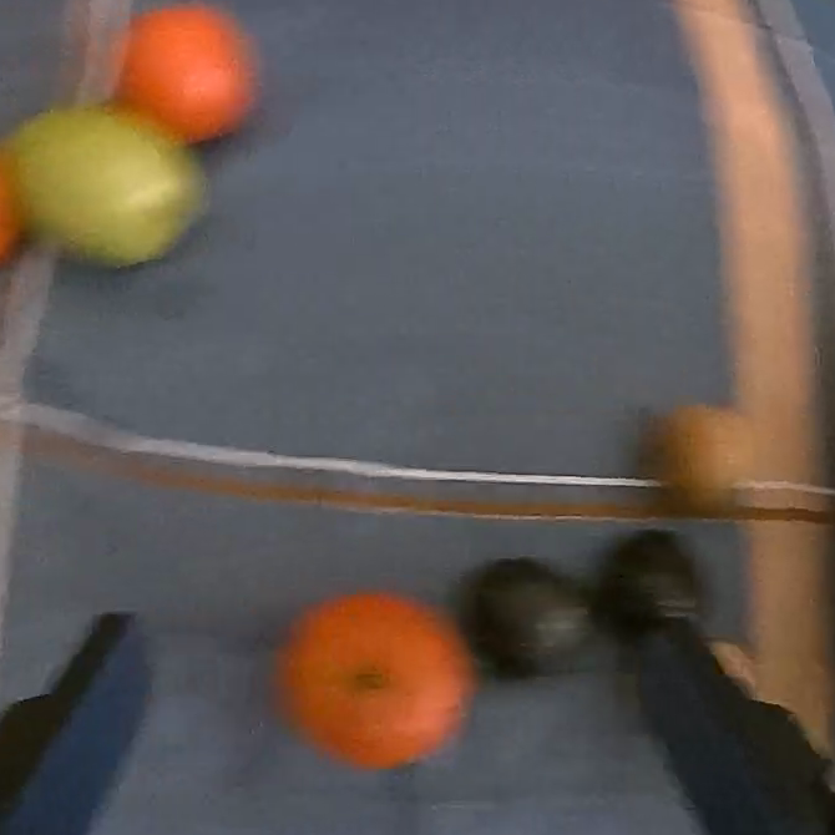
Input: Starting above the green fruit seen at x=110, y=187, does the gripper need to move left in the image to reach the orange seen at x=373, y=671?
Output: no
Input: When the green fruit seen at x=110, y=187 is dragged toward the photo's centre, which side of it leads, right or left?
Output: right
